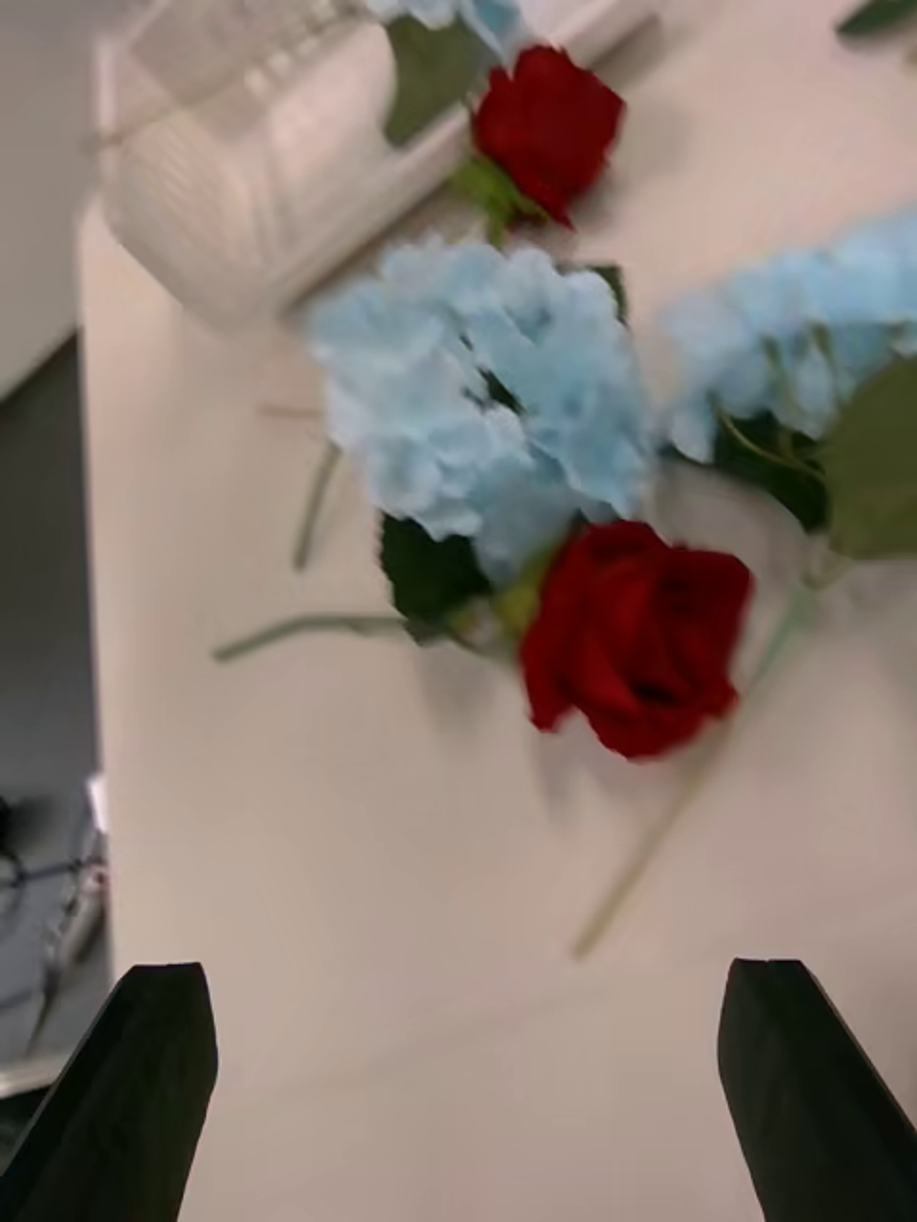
Query: the red bloom at (648, 642) how wide
Result: 3 inches
Query: From this vantage point, how far off is the stem at (363, 625)?
Result: 16 inches
Query: Please give distance of the stem at (363, 625) from the blue flower at (495, 401).
Result: 6 inches
Query: Of the blue flower at (495, 401) and the red bloom at (648, 642), which sits deeper in the scene?
Result: The blue flower
